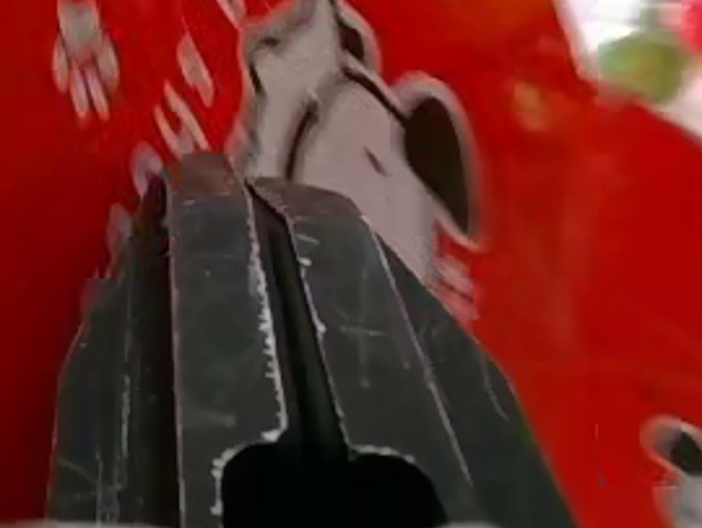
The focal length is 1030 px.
please estimate depth for the point at (347, 159)
I need it in centimetres. Reply in plain English. That's 14.9 cm.
Tell me the distance between the camera and the point at (282, 206). I need it in centimetres. Reply in plain English. The point at (282, 206) sits about 8.5 cm away.
Check which of the point at (466, 258) and the point at (321, 235) is farther from the camera. Reply in plain English. The point at (466, 258) is farther.
Range to the point at (698, 45) (centimetres)? Reply in plain English. Maybe 32.2 cm.
The point at (92, 516) and the point at (484, 217): how much farther off is the second one (centimetres)? Reply in plain English. Just about 12.5 cm.
